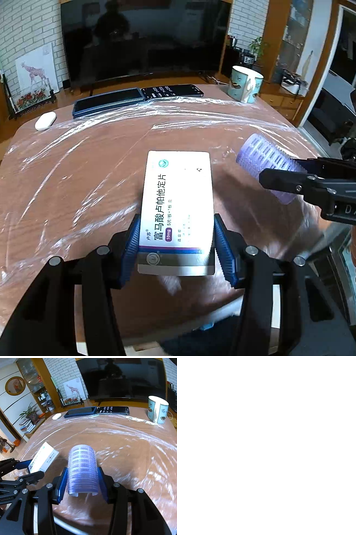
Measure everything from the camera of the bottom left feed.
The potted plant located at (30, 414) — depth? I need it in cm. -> approx. 133.0 centimeters
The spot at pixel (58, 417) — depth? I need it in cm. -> approx. 43.7 centimeters
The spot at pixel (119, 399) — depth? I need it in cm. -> approx. 111.8 centimeters
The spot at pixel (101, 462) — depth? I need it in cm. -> approx. 19.4 centimeters
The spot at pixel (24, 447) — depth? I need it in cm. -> approx. 35.8 centimeters
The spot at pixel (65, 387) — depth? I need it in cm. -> approx. 141.0 centimeters
